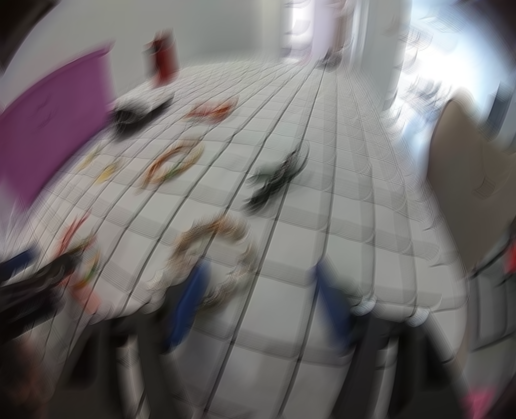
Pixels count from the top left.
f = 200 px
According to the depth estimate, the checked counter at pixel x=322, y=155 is 203mm from the camera.
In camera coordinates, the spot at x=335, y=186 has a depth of 172mm.
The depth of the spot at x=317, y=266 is 110mm.
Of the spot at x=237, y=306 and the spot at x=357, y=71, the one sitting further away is the spot at x=357, y=71.
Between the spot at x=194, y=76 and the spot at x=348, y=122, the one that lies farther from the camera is the spot at x=194, y=76.
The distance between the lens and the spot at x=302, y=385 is 78mm.
